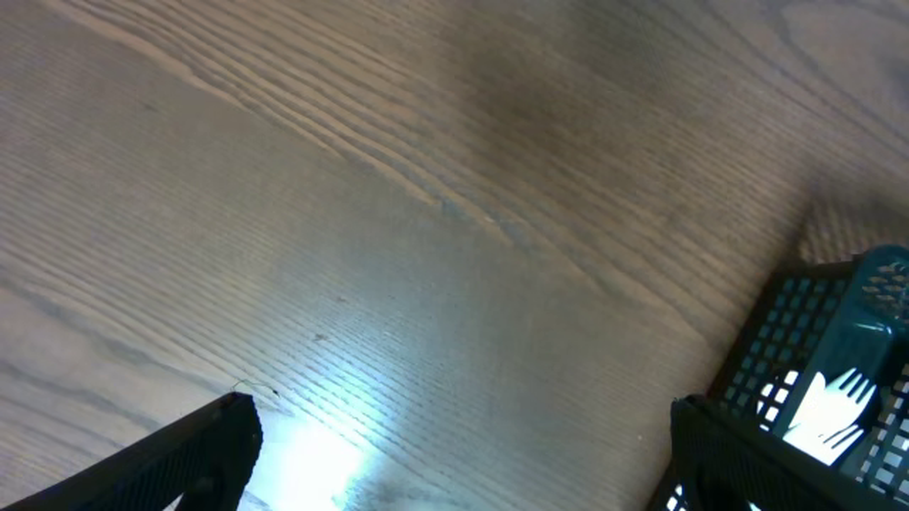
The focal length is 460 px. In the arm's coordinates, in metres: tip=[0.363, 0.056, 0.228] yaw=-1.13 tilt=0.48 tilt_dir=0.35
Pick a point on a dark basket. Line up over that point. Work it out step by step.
Dark basket: pixel (828, 318)
Where the gripper would land: (441, 310)
Error right in the image ≈ 0.221 m
Error up in the image ≈ 0.005 m
Image right, in the arm's axes = (cos(yaw), sin(yaw)) = (cos(-1.13), sin(-1.13)) = (0.427, -0.904)
Image up, in the arm's axes = (-sin(yaw), cos(yaw)) = (0.904, 0.427)
Move = error right × image right + error up × image up = 0.221 × (0.427, -0.904) + 0.005 × (0.904, 0.427) = (0.099, -0.198) m
Goal = tip + move = (0.363, 0.056) + (0.099, -0.198) = (0.462, -0.142) m
Length of the move = √(0.099² + (-0.198)²) = 0.221 m
Lined up before moving (within 0.02 m)? 0.221 ≥ 0.02, so no
